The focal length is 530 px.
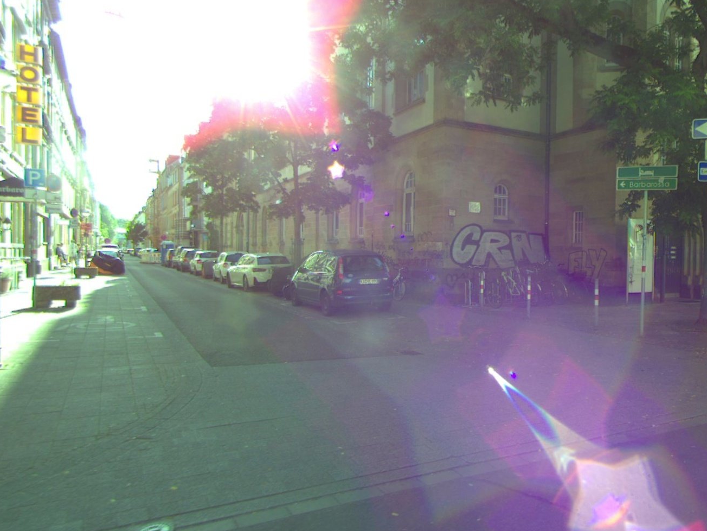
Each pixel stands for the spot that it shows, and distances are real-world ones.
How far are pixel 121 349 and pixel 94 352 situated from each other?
335 mm

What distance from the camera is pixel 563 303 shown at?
46.3 feet

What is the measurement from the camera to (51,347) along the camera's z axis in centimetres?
804

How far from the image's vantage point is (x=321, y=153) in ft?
62.9

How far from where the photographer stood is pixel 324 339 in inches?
364

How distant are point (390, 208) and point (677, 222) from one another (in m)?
9.77

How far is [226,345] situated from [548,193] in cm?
1223

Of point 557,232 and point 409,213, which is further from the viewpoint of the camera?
point 409,213

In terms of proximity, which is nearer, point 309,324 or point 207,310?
point 309,324

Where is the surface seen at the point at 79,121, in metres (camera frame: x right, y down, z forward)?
(-31.49, -16.07, 66.24)

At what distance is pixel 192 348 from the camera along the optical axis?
26.8 feet

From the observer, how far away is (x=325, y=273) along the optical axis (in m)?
13.1

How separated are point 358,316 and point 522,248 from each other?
24.0ft

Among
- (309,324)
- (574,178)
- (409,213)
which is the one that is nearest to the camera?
(309,324)

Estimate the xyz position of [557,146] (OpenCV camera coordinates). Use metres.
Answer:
(6.54, -3.68, 16.41)

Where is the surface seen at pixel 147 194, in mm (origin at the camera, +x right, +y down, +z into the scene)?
(-22730, -7722, 62965)

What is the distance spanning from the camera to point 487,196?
52.7 ft

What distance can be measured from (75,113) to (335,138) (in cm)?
5184

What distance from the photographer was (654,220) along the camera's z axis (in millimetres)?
10337

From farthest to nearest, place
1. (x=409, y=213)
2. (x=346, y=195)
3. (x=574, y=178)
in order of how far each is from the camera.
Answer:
(x=346, y=195), (x=409, y=213), (x=574, y=178)

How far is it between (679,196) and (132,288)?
1580cm

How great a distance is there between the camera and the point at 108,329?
970 centimetres

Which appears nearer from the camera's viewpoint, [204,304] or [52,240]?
[204,304]
